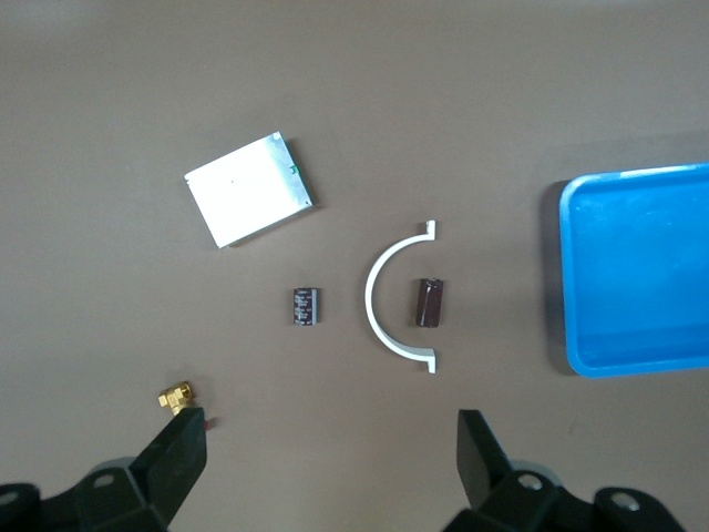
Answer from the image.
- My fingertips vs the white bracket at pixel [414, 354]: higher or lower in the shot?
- Lower
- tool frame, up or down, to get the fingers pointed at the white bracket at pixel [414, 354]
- Down
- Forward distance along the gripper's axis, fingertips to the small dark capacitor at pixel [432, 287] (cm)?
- 38.8 cm
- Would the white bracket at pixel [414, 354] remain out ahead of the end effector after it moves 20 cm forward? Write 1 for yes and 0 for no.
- 1
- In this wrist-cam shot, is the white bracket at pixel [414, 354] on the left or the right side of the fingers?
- Right
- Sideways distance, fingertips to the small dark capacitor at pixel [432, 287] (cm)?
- 10.5 cm to the right
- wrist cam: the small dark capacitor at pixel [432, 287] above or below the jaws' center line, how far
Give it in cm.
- 0.7 cm up
